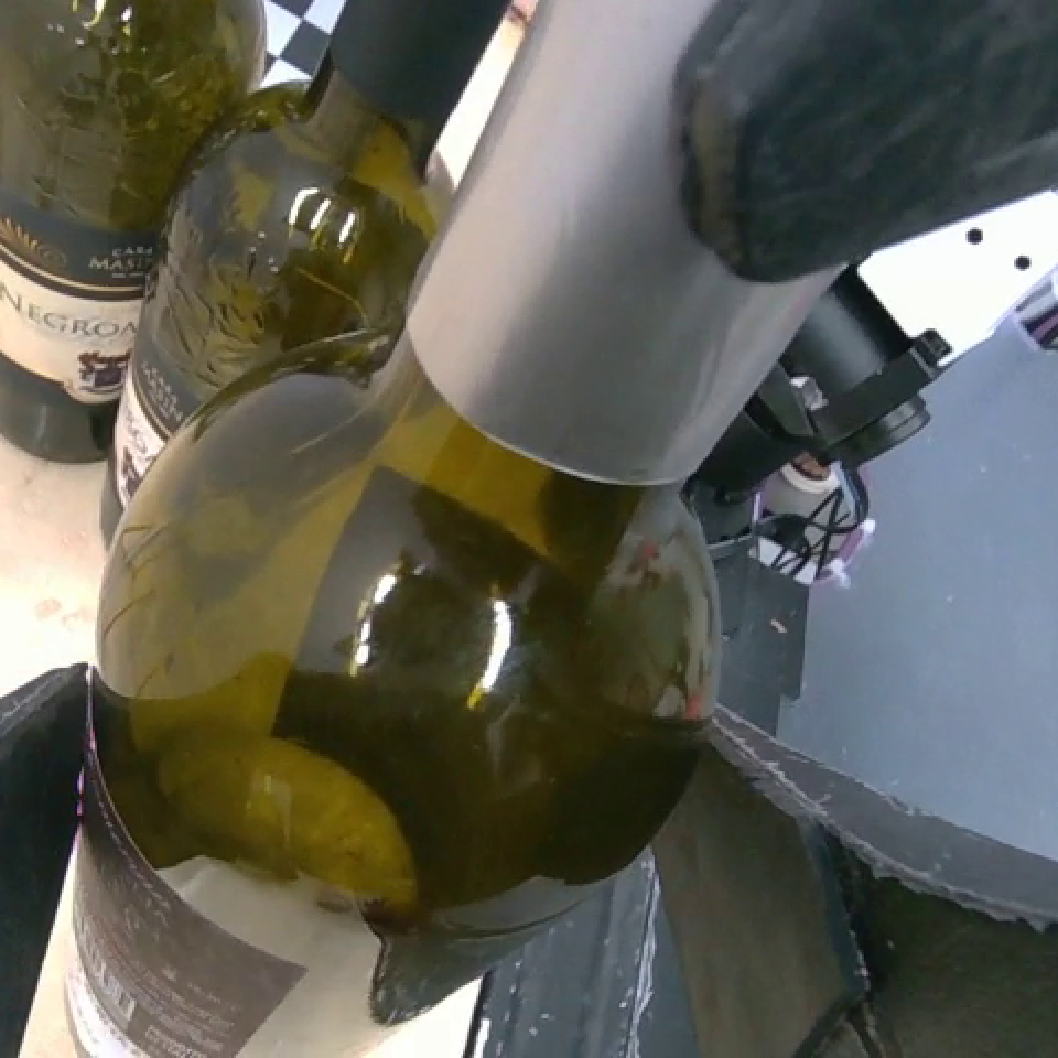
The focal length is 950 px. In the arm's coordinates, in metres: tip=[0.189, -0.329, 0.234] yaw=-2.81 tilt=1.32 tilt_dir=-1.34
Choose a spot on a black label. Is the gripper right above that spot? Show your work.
Black label: pixel (186, 986)
Going straight down, the gripper lands at: (360, 692)
Offset right in the image ≈ -0.023 m
Offset up in the image ≈ -0.042 m
Image right, in the arm's axes = (cos(yaw), sin(yaw)) = (cos(-2.81), sin(-2.81)) = (-0.946, -0.326)
Image up, in the arm's axes = (-sin(yaw), cos(yaw)) = (0.326, -0.946)
Move = offset right × image right + offset up × image up = -0.023 × (-0.946, -0.326) + (-0.042) × (0.326, -0.946) = (0.008, 0.047) m
Target = tip + move = (0.189, -0.329) + (0.008, 0.047) = (0.197, -0.282) m
Distance to move = √(0.008² + 0.047²) = 0.048 m
Lined up (within 0.02 m)? 0.048 ≥ 0.02, so no
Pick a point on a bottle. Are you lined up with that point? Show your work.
Bottle: pixel (102, 78)
Going straight down, the gripper lands at: (360, 692)
Offset right in the image ≈ -0.058 m
Offset up in the image ≈ 0.148 m
Image right, in the arm's axes = (cos(yaw), sin(yaw)) = (cos(-2.81), sin(-2.81)) = (-0.946, -0.326)
Image up, in the arm's axes = (-sin(yaw), cos(yaw)) = (0.326, -0.946)
Move = offset right × image right + offset up × image up = -0.058 × (-0.946, -0.326) + 0.148 × (0.326, -0.946) = (0.103, -0.121) m
Target = tip + move = (0.189, -0.329) + (0.103, -0.121) = (0.292, -0.450) m
Distance to move = √(0.103² + (-0.121)²) = 0.159 m
Lined up (within 0.02 m)? 0.159 ≥ 0.02, so no
